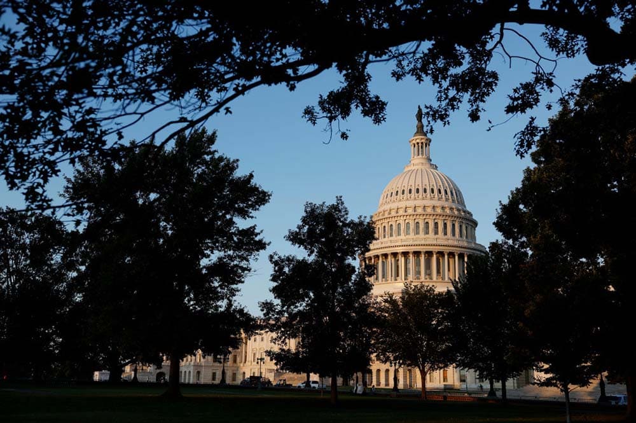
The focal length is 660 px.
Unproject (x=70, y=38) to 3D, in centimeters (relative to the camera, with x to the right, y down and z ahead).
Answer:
(-389, -271, 1034)

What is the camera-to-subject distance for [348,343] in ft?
136

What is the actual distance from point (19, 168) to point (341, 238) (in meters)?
31.6

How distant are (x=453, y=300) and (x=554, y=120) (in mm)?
42565

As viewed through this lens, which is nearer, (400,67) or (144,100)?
(144,100)

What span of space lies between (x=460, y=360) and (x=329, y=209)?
25.1 meters

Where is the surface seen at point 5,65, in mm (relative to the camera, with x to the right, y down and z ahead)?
(-4950, -2306, 10438)

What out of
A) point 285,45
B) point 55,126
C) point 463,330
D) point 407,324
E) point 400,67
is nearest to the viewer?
point 55,126

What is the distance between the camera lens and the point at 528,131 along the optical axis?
1652cm

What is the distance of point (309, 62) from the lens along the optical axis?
11477mm

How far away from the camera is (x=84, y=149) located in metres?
10.8

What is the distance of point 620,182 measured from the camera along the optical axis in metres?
25.9

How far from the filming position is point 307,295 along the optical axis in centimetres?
4078

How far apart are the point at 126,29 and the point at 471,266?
51155 mm

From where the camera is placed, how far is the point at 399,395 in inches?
2741

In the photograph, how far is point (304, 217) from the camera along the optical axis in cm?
4206

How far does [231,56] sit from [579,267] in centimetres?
2827

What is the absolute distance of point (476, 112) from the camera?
1603 cm

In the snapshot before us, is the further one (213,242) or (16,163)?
(213,242)

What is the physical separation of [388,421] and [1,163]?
857 inches

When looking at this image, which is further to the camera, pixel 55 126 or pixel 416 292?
pixel 416 292

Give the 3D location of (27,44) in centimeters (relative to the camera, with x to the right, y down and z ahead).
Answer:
(-476, -273, 1080)

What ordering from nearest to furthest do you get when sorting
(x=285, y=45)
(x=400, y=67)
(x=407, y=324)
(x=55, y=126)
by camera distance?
1. (x=55, y=126)
2. (x=285, y=45)
3. (x=400, y=67)
4. (x=407, y=324)
